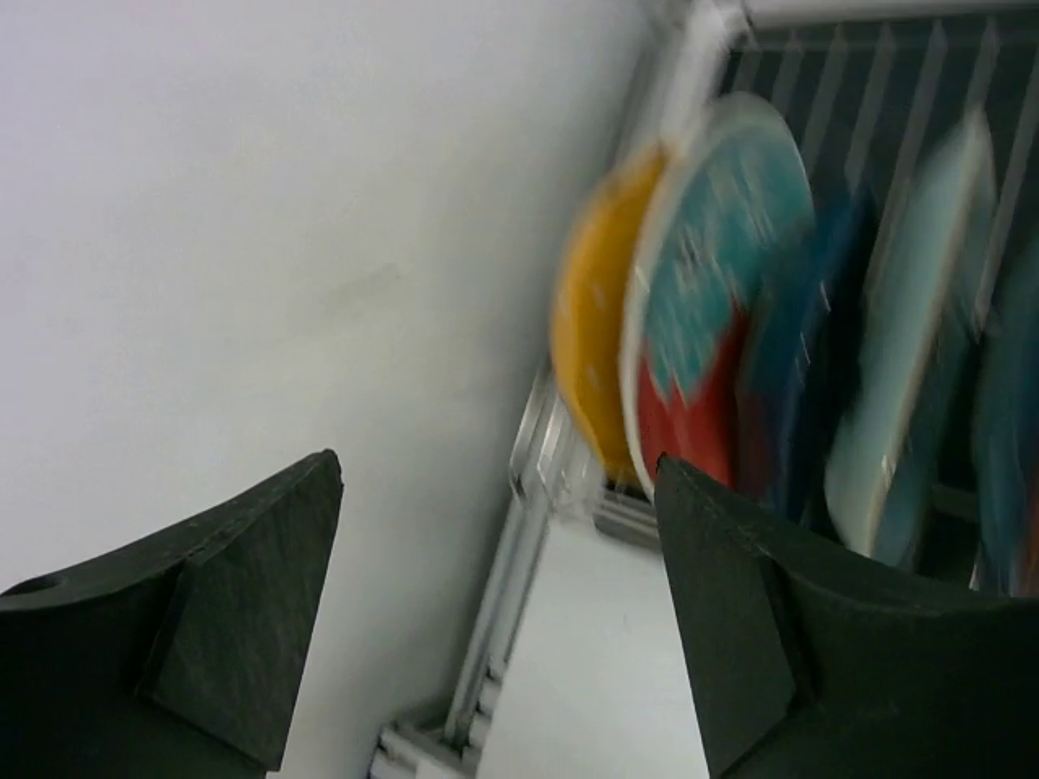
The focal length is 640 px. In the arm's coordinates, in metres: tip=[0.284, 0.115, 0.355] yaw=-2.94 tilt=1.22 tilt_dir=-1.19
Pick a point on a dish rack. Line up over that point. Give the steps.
Dish rack: pixel (867, 80)
Going straight down, the gripper lands at: (720, 545)
Offset right in the image ~ 0.132 m
Offset up in the image ~ 0.302 m
Image right, in the arm's axes = (cos(yaw), sin(yaw)) = (cos(-2.94), sin(-2.94)) = (-0.980, -0.200)
Image up, in the arm's axes = (-sin(yaw), cos(yaw)) = (0.200, -0.980)
Move = offset right * image right + offset up * image up = 0.132 * (-0.980, -0.200) + 0.302 * (0.200, -0.980) = (-0.069, -0.322) m
Goal = tip + move = (0.284, 0.115) + (-0.069, -0.322) = (0.215, -0.207) m
Length of the move = sqrt((-0.069)**2 + (-0.322)**2) = 0.329 m
Lined up already (within 0.02 m)? 0.329 >= 0.02, so no
